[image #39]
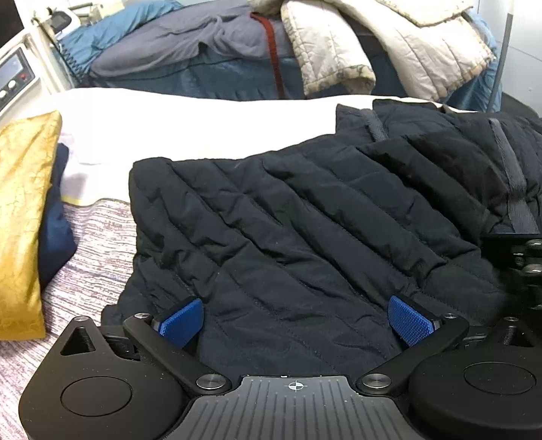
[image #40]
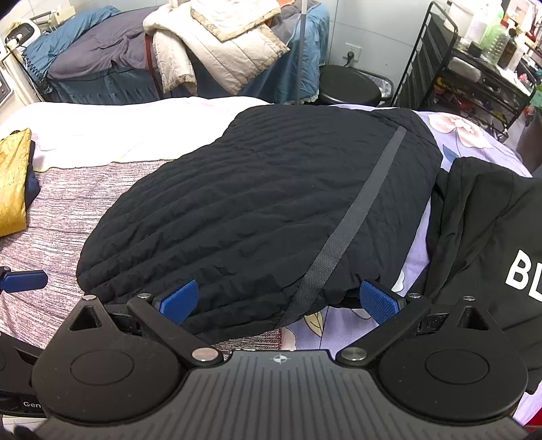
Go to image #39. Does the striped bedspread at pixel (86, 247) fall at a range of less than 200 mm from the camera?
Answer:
no
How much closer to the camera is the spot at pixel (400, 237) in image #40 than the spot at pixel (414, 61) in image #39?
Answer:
180 mm
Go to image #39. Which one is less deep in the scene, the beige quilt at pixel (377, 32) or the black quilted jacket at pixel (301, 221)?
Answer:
the black quilted jacket
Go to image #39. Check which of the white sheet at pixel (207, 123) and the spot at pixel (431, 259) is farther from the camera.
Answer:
the white sheet at pixel (207, 123)
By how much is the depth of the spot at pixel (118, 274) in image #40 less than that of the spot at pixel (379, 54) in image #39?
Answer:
189 mm
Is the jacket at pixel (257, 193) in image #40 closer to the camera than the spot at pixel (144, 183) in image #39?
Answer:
no
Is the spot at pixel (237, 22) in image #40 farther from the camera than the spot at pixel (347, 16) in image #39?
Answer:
yes
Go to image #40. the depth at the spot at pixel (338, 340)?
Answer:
about 291 mm
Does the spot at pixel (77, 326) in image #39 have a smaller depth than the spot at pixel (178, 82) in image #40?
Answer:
yes
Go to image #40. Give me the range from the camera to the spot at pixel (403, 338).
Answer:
about 64 mm
